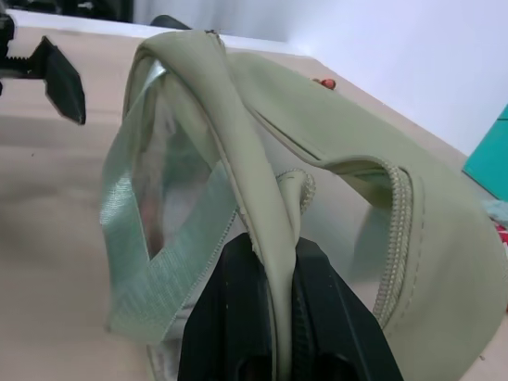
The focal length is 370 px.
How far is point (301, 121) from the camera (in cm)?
12.4
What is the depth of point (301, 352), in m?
0.063
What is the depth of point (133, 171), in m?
0.199
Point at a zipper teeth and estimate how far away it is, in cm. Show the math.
Location: (393, 277)
Endpoints: (389, 317), (397, 166)
Apparent span = sqrt((397 - 389)^2 + (317 - 166)^2) = 151 px
Actual span: about 3.6 cm
Distance from the camera = focal length * actual span / apparent span = 370 * 3.6 / 151 = 8.8 cm
